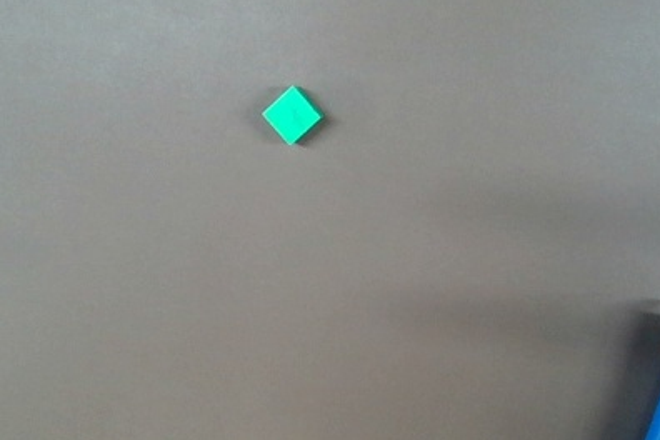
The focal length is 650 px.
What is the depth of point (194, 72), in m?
0.552
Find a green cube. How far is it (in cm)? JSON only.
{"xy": [290, 114], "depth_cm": 52.6}
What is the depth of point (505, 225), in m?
0.575
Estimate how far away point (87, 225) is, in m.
0.593
